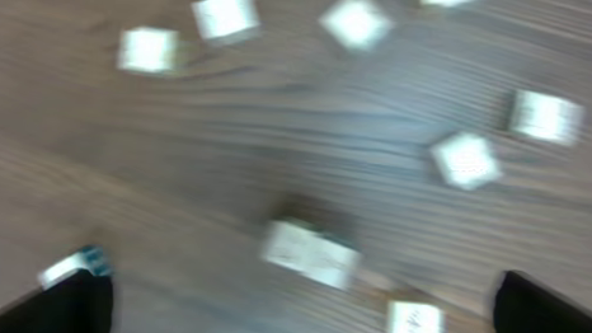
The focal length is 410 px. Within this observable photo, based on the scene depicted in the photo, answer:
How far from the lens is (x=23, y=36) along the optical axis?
33.9 centimetres

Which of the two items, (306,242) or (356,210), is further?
(356,210)

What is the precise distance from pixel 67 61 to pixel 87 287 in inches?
12.29

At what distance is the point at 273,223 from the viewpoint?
0.333 meters

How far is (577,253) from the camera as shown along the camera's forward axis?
32.2 cm

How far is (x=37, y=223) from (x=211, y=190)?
15.3 centimetres

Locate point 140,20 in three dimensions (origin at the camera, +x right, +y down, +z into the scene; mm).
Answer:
(-129, -120, 333)

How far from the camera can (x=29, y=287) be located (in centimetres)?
34.6

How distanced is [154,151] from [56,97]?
0.097 m

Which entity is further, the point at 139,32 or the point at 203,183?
the point at 203,183

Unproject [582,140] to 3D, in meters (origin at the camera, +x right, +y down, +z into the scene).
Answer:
(0.220, -0.020, 0.318)

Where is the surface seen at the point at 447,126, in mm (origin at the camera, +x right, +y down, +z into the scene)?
(118, -31, 323)

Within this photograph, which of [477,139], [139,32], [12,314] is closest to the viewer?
[12,314]

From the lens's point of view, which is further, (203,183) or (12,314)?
(203,183)

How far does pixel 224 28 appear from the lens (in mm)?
300

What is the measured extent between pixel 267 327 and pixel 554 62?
30.6 cm

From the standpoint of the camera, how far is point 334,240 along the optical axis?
1.032 feet

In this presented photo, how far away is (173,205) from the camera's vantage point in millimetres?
337

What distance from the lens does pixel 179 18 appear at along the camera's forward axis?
331 mm

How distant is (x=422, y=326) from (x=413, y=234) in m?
0.067

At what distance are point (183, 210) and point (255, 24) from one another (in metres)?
0.162

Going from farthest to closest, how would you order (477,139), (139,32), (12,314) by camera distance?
(477,139) > (139,32) > (12,314)

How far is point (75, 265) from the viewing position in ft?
1.025
